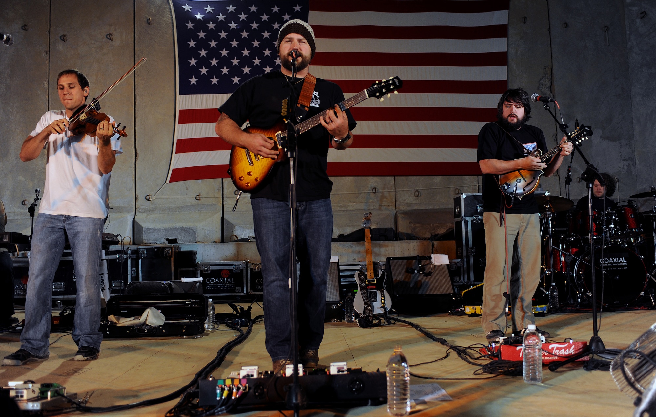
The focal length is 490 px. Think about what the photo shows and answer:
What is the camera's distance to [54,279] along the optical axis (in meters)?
7.23

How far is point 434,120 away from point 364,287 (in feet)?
13.1

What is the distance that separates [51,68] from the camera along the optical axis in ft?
29.4

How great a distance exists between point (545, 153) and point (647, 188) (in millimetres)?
6496

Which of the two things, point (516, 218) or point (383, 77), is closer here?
point (516, 218)

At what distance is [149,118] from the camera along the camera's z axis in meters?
8.95

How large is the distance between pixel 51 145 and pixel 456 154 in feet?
20.8

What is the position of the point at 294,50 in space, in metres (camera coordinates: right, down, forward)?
(-0.17, -0.79, 2.44)

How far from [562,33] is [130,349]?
915 cm

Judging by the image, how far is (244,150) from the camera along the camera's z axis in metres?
2.79

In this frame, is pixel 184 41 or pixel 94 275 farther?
pixel 184 41

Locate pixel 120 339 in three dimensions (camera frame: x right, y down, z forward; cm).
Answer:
(-193, 122, 452)

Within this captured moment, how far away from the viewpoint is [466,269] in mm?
6816

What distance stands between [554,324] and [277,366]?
3.43m

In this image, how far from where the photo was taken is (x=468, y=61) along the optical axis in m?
8.41

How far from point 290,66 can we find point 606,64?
339 inches

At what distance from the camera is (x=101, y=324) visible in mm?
4523

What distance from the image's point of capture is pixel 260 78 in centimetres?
286

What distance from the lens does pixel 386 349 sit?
12.1ft

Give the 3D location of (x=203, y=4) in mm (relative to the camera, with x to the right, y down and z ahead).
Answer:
(-2170, -3568, 8500)

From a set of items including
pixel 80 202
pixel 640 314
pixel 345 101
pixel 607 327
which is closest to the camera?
pixel 345 101

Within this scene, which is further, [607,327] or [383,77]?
[383,77]

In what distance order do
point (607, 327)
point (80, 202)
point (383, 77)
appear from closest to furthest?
point (80, 202) < point (607, 327) < point (383, 77)
